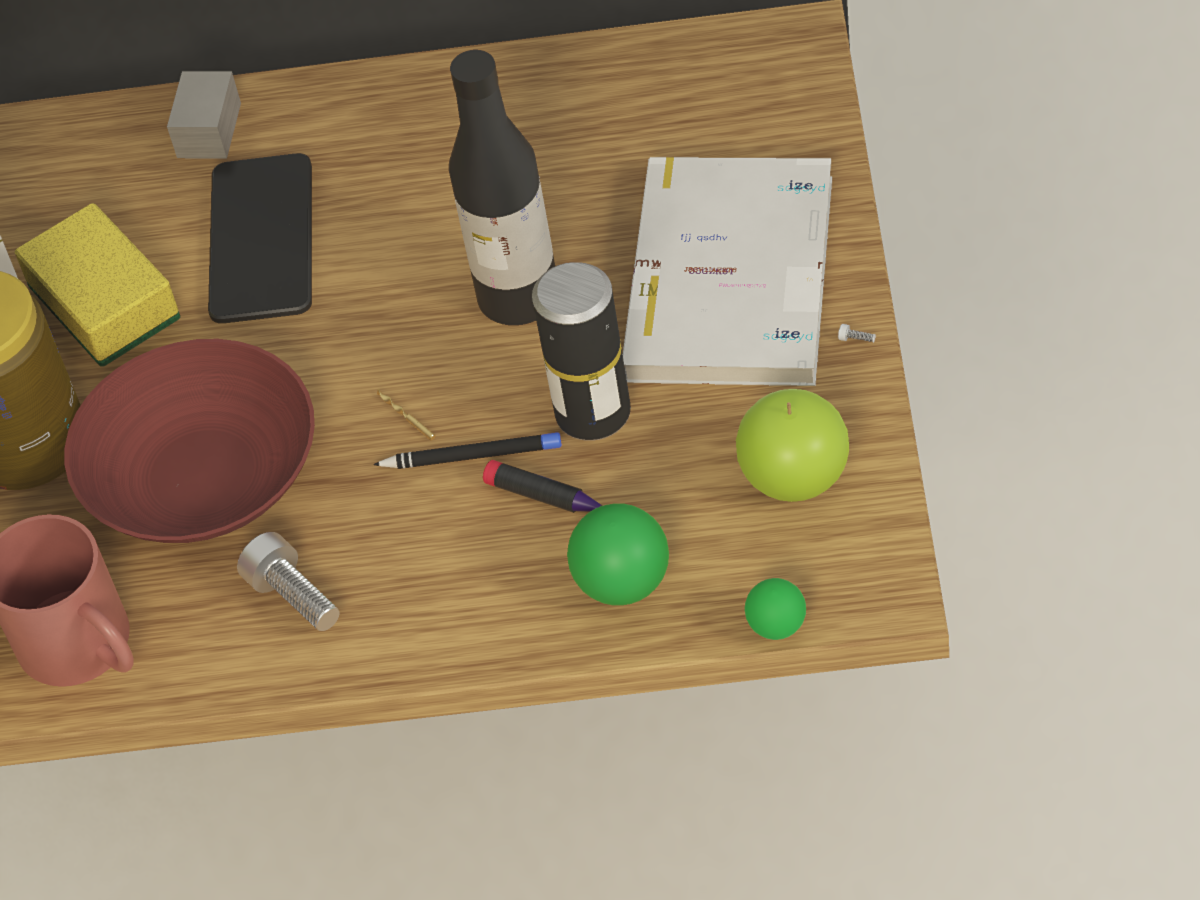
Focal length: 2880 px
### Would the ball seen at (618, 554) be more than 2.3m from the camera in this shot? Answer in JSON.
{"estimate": false}

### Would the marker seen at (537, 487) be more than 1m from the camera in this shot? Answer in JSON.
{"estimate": true}

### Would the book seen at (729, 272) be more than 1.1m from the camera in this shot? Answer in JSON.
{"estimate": true}

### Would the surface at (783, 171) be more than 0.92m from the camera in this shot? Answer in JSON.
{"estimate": true}

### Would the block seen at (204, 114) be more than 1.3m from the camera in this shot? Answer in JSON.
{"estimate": true}

